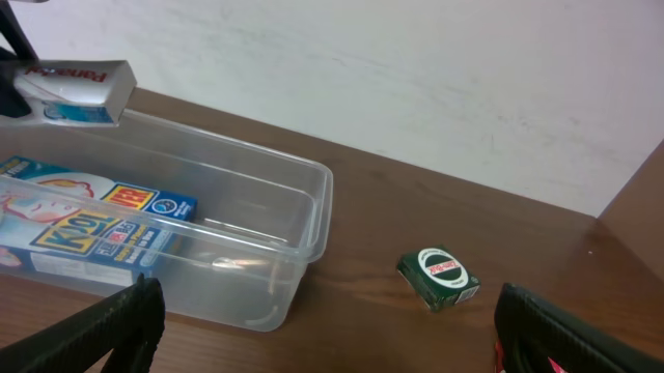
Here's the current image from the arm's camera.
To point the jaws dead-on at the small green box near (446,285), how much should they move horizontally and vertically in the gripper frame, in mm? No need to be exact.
117 millimetres right, 161 millimetres down
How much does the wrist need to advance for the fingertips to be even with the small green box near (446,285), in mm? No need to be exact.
195 millimetres
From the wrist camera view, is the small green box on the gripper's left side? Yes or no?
no
